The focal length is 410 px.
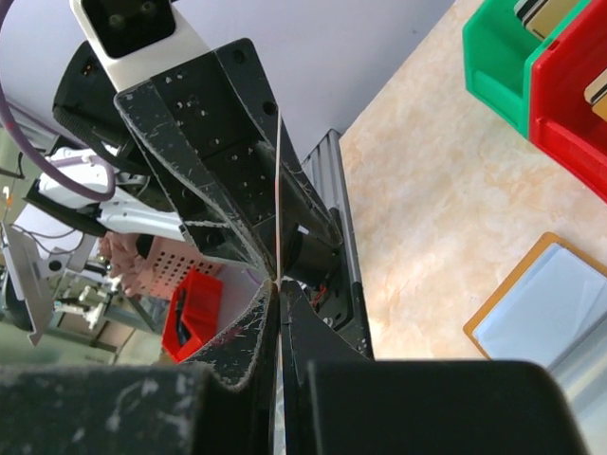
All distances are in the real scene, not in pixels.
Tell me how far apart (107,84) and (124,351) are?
407.5 cm

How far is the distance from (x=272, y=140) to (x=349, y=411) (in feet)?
0.608

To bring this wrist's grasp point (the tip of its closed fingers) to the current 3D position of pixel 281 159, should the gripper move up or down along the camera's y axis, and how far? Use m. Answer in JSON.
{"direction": "up", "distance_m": 0.055}

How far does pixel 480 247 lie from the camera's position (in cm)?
36.8

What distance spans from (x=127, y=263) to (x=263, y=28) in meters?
0.592

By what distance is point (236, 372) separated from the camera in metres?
0.070

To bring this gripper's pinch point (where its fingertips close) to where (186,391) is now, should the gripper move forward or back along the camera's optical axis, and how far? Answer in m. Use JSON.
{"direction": "back", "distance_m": 0.117}

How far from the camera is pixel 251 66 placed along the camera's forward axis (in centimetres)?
21.7

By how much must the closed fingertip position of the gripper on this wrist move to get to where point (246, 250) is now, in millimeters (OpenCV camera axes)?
(-21, -10, 57)

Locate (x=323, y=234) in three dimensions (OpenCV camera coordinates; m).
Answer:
(0.009, 0.003, 0.191)

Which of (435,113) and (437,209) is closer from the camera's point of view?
(437,209)

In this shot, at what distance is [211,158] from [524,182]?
28.0cm

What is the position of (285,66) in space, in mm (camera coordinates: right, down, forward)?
(-31, -268, 685)

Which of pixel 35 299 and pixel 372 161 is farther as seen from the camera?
pixel 35 299

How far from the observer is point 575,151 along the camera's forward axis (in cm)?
28.0

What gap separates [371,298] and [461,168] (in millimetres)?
173

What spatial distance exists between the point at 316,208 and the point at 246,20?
1.794ft

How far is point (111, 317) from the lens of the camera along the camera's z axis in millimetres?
3306

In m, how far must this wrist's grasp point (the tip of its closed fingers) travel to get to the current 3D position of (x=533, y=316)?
0.224

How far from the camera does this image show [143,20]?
210mm

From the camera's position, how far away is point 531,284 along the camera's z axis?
0.982 ft

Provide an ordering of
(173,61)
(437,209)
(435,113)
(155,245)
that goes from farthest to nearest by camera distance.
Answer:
(155,245)
(435,113)
(437,209)
(173,61)

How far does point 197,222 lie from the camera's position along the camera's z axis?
22.9 cm

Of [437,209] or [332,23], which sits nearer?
[437,209]

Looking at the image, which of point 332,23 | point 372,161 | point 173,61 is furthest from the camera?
point 332,23

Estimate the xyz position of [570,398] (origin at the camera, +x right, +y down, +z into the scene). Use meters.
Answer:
(0.164, 0.105, 0.252)

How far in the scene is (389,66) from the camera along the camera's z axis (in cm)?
68.7
